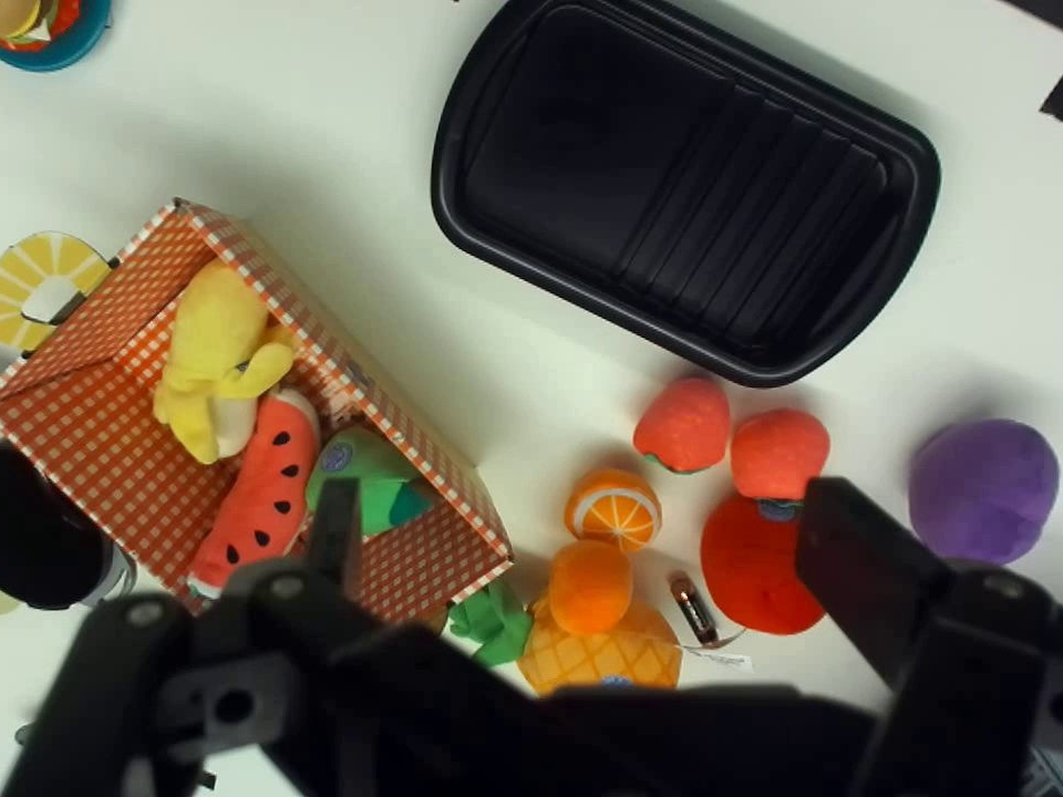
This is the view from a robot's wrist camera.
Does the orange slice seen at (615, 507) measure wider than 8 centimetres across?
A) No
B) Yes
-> A
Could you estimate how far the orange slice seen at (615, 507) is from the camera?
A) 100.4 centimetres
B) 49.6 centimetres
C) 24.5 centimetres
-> B
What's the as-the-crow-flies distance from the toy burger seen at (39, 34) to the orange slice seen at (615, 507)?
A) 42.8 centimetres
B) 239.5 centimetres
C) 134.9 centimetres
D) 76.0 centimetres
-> A
